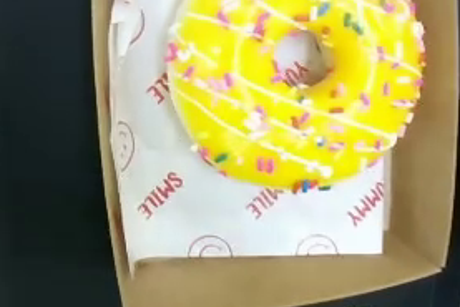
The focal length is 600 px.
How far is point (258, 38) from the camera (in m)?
0.201
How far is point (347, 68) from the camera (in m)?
0.207
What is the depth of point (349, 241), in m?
0.246
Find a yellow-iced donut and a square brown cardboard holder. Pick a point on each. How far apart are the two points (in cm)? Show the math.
Yellow-iced donut: at (268, 133), depth ≈ 20.7 cm
Square brown cardboard holder: at (183, 287), depth ≈ 22.3 cm
Offset across the image ≈ 6.6 cm
Depth offset = 22.3 − 20.7 = 1.6 cm
Total distance = √(offset across the image² + depth offset²) = √(6.6² + 1.6²) = 6.8 cm
